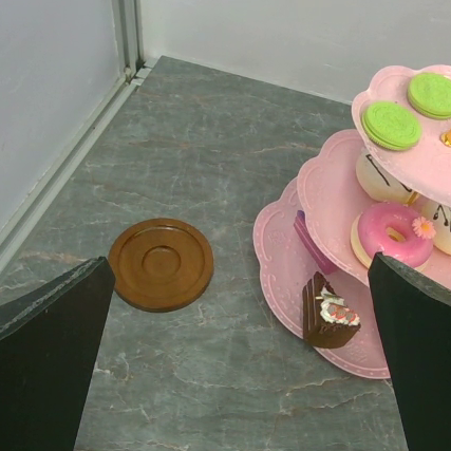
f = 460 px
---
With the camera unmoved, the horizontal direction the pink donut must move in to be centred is left.
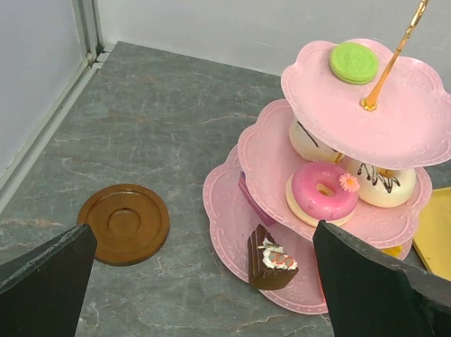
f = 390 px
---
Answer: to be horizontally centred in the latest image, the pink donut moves left.
